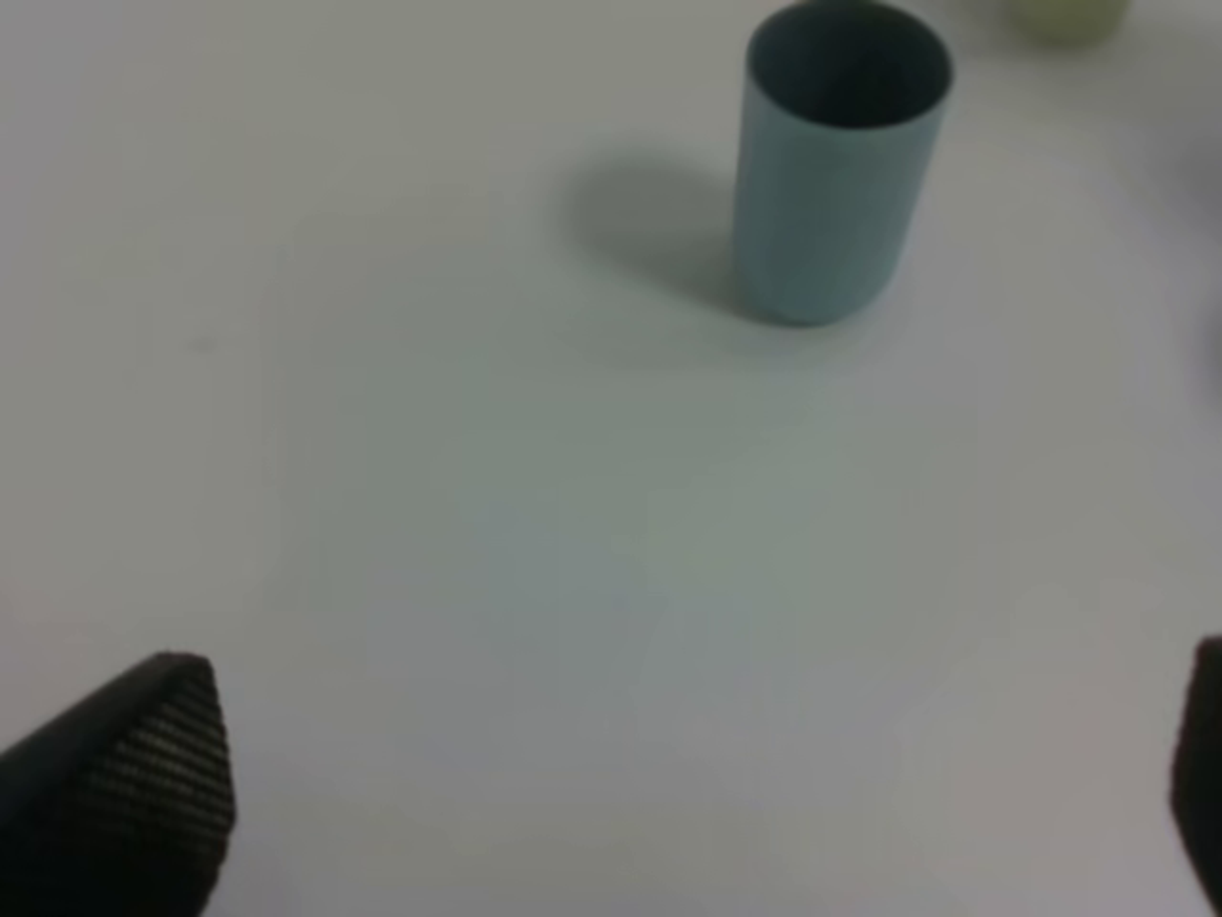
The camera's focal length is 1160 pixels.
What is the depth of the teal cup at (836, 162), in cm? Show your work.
True span ≈ 6.0 cm
Edge pixels: (740, 153), (925, 171)
Apparent span = √((925 − 740)² + (171 − 153)²) = 186 px
Depth = focal length × true span ÷ apparent span = 1160 × 6.0 ÷ 186 = 37.4 cm
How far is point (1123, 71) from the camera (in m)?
0.52
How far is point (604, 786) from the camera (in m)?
0.31
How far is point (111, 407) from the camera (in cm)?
40.1
